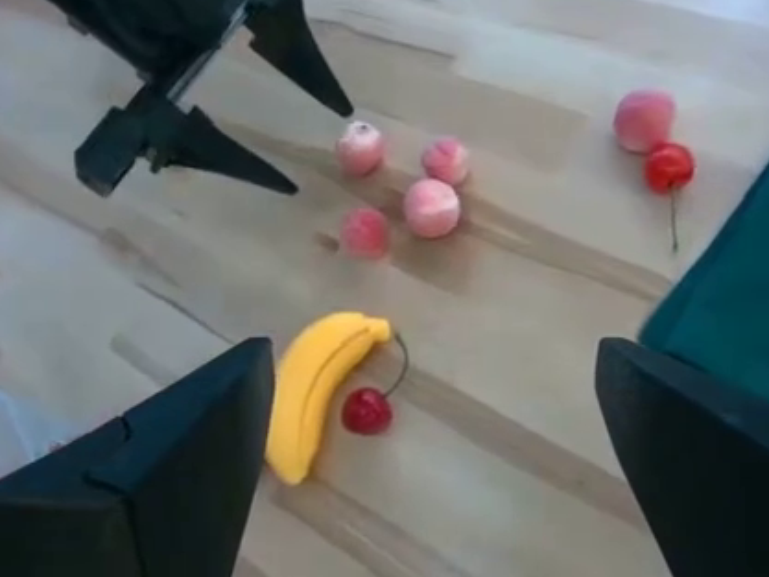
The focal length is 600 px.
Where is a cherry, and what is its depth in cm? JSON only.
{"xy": [668, 166], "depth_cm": 30.8}
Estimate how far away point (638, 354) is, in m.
0.099
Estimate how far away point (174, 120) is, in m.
0.288
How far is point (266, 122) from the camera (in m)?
0.424
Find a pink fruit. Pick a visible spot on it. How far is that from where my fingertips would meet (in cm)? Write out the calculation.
Where the fingertips would meet: at (456, 364), depth: about 10.9 cm
Pink fruit: at (644, 118), depth: about 31.6 cm
Ahead = object depth - fingertip depth = 31.6 - 10.9 = 20.7 cm
Right of the fingertips: about 11.9 cm
Down from the fingertips: about -9.4 cm
Distance = sqrt(ahead^2 + right^2 + down^2) = sqrt(20.7^2 + 11.9^2 + (-9.4)^2) = 25.7 cm
